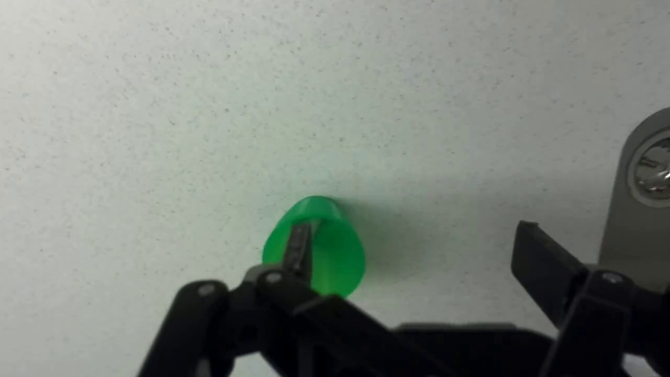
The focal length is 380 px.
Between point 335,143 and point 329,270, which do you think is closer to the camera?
point 329,270

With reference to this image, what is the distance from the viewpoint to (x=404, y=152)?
0.344m

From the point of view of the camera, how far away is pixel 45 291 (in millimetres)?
387

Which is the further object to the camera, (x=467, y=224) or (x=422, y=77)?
(x=467, y=224)

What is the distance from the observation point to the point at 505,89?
327mm

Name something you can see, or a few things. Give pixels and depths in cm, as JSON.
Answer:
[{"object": "cup", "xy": [341, 251], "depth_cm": 28.9}]

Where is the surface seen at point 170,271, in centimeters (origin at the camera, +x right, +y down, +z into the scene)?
(-16.4, 8.1, 38.0)

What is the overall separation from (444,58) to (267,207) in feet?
0.667

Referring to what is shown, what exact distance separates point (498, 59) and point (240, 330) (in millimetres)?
302

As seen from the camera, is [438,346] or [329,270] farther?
[329,270]

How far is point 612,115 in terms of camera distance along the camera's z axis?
33.4cm

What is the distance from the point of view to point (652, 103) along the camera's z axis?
33.2 cm

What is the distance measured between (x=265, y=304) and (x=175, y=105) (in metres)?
0.272

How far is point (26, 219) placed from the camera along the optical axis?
14.25 inches

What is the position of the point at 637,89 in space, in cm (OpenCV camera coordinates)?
(25.6, -8.6, 32.8)

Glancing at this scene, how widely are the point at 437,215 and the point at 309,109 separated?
15.6 centimetres

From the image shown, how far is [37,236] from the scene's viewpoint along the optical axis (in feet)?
1.206

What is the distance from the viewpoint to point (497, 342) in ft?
0.300
